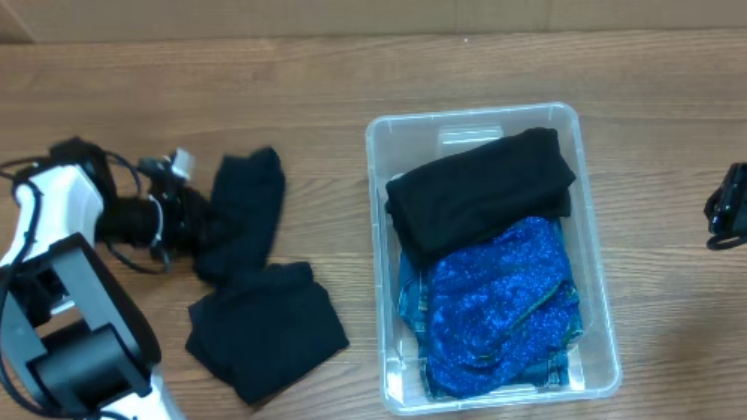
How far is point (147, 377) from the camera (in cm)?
56.8
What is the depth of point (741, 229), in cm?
59.5
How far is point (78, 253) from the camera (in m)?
0.530
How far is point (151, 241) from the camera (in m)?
0.817
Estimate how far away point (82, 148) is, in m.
0.727
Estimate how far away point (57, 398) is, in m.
0.543
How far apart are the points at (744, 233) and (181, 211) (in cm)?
62.8
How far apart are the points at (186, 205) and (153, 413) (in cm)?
31.6
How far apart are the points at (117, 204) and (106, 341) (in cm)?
29.3
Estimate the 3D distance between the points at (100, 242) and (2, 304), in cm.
27.1
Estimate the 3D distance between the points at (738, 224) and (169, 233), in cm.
63.5
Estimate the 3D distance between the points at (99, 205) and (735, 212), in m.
0.615
